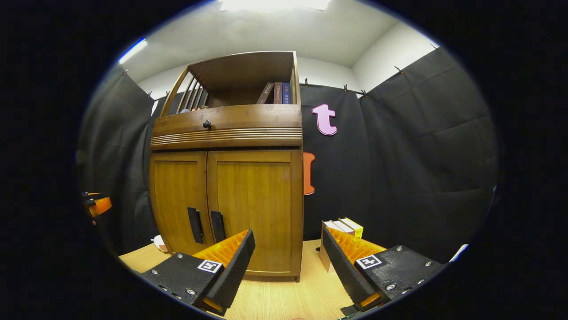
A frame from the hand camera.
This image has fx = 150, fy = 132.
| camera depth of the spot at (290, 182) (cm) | 40.6 |
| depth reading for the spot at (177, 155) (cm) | 38.1 |
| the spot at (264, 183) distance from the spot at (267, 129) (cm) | 18.2 |
